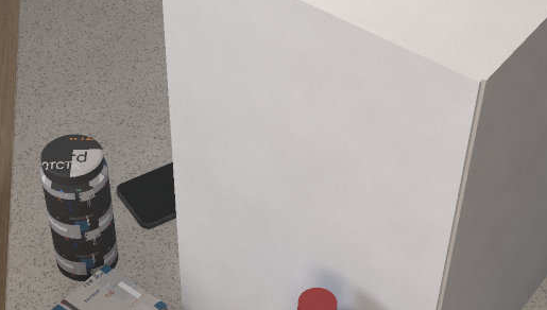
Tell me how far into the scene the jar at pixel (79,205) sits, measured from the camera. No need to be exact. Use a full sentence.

The jar at pixel (79,205) lies at roughly 40 inches from the camera.

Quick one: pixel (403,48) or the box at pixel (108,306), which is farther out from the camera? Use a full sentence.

When the box at pixel (108,306) and pixel (403,48) are compared by camera distance, the farther is the box at pixel (108,306).

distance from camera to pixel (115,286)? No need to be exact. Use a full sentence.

The estimated depth of pixel (115,286) from the camera is 42 inches.

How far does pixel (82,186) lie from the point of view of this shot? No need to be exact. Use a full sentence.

The camera depth at pixel (82,186) is 40 inches.

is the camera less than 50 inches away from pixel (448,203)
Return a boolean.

true

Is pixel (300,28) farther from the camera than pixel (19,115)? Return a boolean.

false

